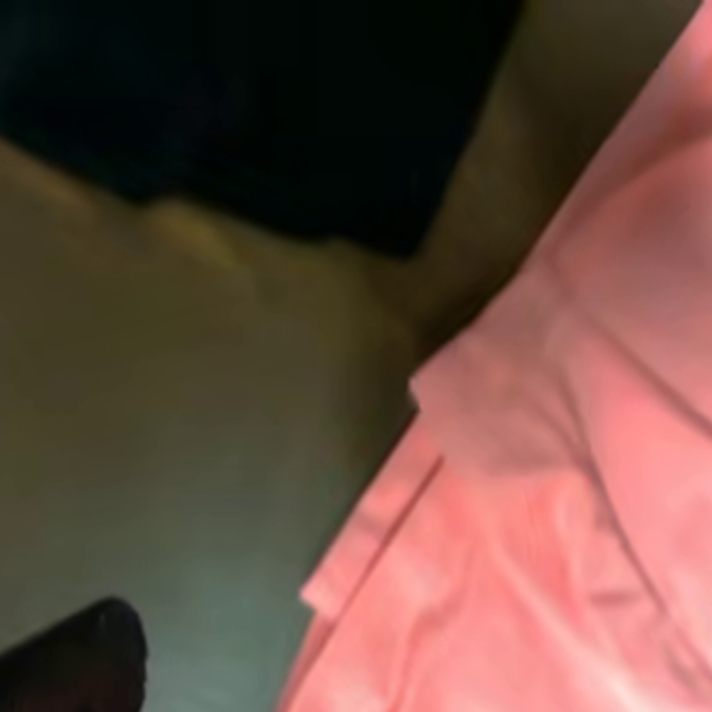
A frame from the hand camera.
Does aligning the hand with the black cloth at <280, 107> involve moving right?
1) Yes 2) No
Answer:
2
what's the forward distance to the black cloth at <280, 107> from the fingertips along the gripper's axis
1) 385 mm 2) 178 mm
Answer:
2
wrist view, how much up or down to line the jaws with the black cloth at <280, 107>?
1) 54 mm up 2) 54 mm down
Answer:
1
